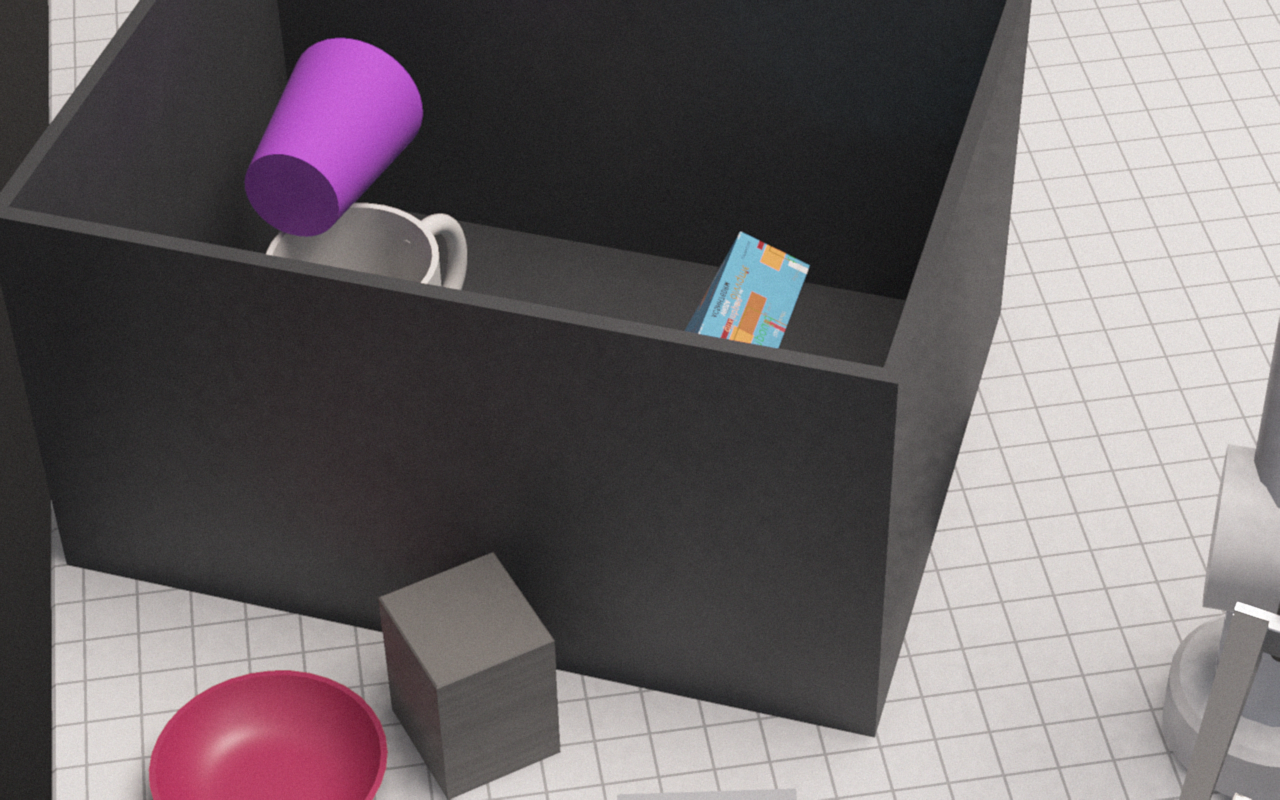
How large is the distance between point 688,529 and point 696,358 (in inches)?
3.99

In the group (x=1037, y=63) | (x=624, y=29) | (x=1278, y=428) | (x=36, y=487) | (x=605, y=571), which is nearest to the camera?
(x=1278, y=428)

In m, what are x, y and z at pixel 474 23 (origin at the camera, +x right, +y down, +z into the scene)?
(-0.085, -0.193, 1.411)

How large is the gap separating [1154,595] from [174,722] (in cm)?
46.1

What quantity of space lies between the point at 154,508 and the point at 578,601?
0.21 m

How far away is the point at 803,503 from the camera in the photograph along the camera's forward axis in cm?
115.4

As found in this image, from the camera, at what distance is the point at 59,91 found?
63.16 inches

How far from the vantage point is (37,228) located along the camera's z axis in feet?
3.85

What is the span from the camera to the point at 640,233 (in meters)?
1.48

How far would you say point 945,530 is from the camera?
1.34m

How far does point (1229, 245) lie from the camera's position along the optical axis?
58.55 inches

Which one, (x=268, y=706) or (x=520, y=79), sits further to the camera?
(x=520, y=79)

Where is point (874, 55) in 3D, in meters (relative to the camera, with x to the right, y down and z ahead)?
(0.115, -0.170, 1.352)

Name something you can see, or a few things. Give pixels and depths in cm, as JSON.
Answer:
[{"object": "cup", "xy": [331, 135], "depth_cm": 132.3}]

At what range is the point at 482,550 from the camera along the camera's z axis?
123.3 cm

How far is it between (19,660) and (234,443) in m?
1.07

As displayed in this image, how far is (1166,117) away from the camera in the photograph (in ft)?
5.15

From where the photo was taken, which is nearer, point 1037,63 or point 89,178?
point 89,178
